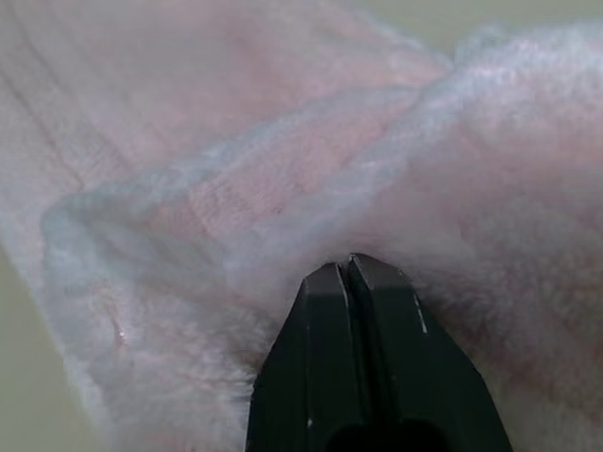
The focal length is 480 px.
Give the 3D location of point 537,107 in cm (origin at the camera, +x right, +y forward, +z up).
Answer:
(4.4, 9.0, 2.2)

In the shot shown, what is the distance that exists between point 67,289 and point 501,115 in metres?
0.088

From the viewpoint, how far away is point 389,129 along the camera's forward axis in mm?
99

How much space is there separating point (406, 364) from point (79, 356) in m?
0.057

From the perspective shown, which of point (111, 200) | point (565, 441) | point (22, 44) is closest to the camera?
point (565, 441)

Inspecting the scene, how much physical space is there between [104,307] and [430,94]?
7.5 centimetres

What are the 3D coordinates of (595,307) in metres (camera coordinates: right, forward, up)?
(0.048, 0.077, -0.013)

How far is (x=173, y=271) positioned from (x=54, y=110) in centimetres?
6.3

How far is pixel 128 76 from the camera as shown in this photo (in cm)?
12.9

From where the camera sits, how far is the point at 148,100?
0.402 feet

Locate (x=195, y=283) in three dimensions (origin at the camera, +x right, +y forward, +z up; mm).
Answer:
(-20, 89, -11)

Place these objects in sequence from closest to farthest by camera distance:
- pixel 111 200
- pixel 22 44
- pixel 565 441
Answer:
pixel 565 441 → pixel 111 200 → pixel 22 44

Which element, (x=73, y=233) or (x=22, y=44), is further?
(x=22, y=44)

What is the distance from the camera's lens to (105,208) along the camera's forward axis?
101 mm

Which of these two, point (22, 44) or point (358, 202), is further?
point (22, 44)

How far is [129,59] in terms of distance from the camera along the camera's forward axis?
134 mm

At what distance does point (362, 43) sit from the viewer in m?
0.121

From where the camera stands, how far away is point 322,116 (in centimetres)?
10.8

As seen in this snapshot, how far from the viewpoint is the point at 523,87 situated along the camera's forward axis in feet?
0.303

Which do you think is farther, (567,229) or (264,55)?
(264,55)

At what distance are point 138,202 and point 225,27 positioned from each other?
6.5 cm

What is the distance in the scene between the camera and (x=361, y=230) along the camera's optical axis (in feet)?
0.299
